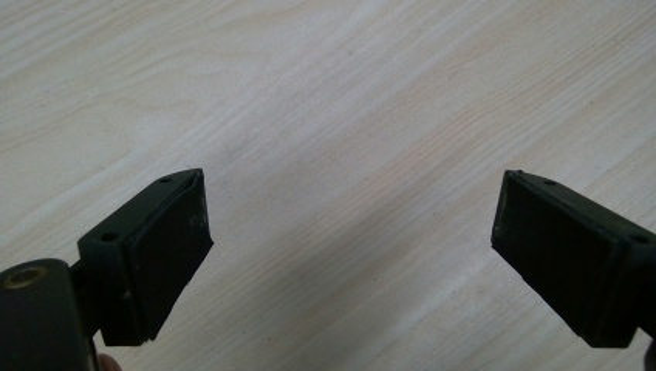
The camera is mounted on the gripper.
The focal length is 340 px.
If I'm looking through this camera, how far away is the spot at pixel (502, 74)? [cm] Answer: roughly 15.2 centimeters
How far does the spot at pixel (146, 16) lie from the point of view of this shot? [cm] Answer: roughly 15.3 centimeters
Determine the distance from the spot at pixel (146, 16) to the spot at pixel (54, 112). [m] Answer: roughly 0.058 meters
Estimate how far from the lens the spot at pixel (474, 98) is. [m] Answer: roughly 0.149 meters
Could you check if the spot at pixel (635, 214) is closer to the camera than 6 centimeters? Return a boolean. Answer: false
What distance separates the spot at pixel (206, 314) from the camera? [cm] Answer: roughly 12.7 centimeters
